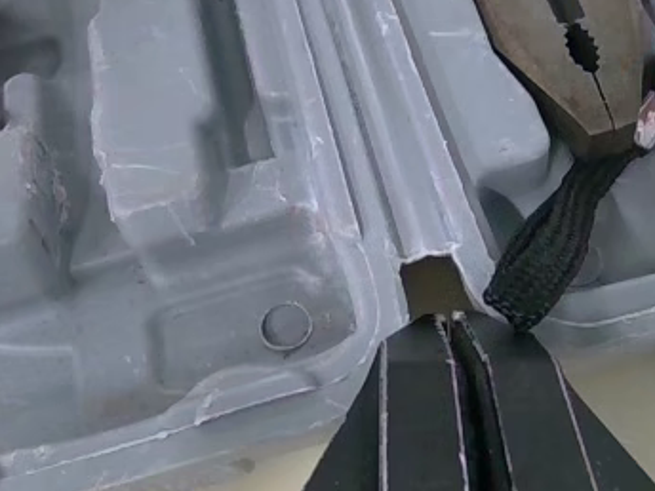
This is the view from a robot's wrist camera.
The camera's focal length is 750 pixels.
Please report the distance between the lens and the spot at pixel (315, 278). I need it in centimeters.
That's 11.8 centimeters.
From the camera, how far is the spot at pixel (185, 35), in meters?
I'd estimate 0.125 meters.
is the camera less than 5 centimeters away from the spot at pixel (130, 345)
No.
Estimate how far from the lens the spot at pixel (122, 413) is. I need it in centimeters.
It's 11.4 centimeters away.
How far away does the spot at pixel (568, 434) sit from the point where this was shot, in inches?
Close to 2.6 inches.
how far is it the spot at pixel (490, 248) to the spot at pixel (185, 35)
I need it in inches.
The distance is about 2.4 inches.
